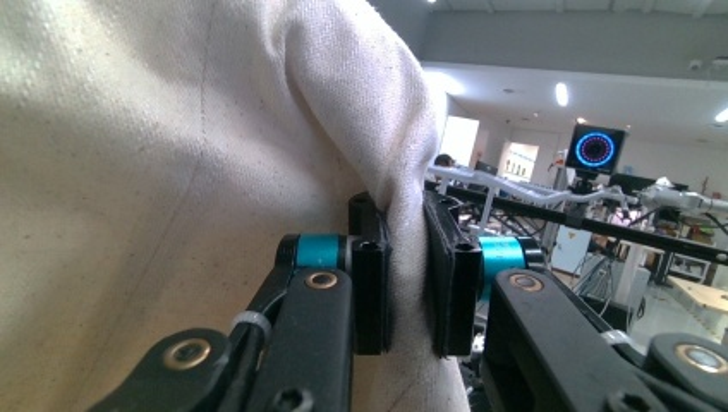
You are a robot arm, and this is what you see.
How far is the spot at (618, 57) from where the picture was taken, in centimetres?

About 447 cm.

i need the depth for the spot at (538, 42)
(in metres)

About 4.85 m.

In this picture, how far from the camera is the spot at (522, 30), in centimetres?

About 495 cm.

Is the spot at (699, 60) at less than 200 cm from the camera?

No.

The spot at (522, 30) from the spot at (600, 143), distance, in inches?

About 186 in.

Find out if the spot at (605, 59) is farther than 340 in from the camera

No.

